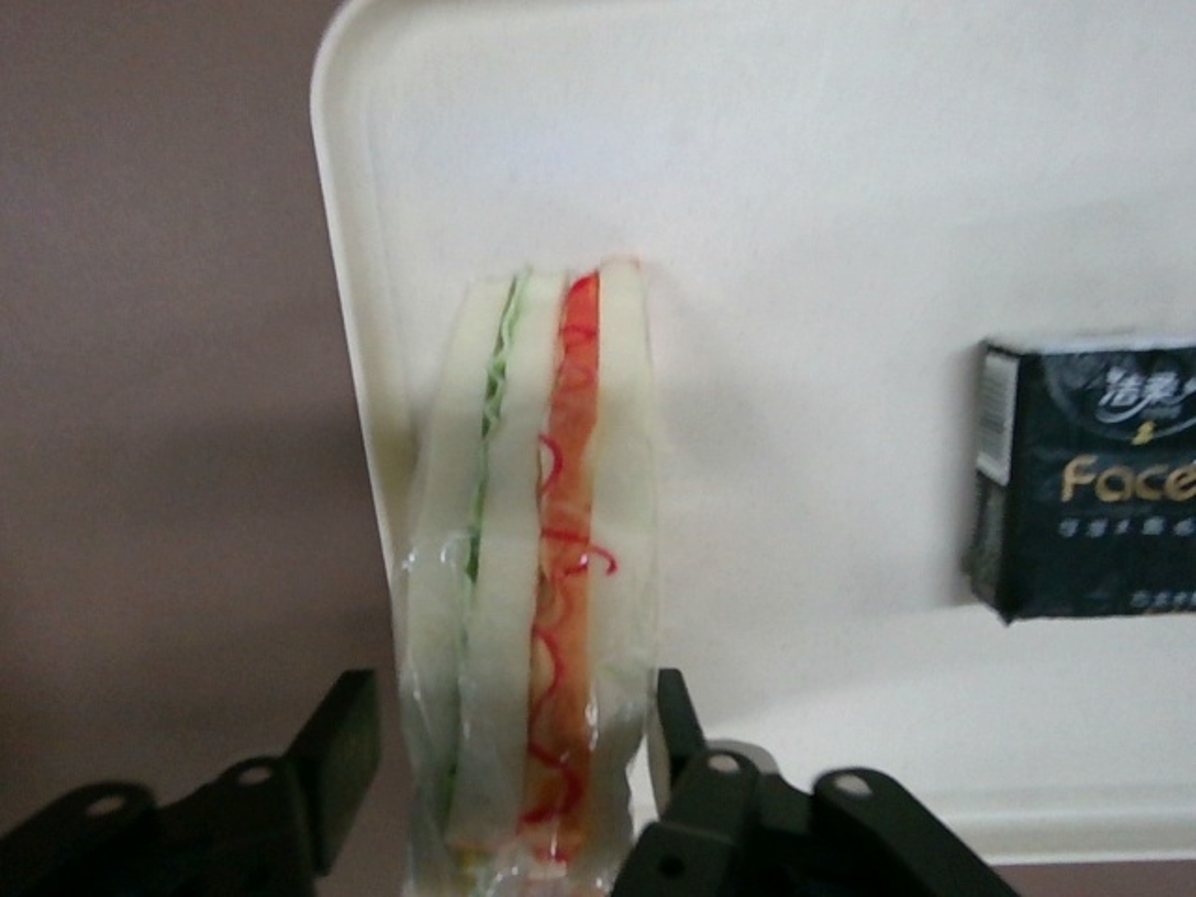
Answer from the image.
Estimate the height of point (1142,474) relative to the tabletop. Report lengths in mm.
27 millimetres
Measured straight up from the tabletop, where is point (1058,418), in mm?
26 millimetres
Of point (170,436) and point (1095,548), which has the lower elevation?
point (170,436)
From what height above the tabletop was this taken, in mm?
206 millimetres
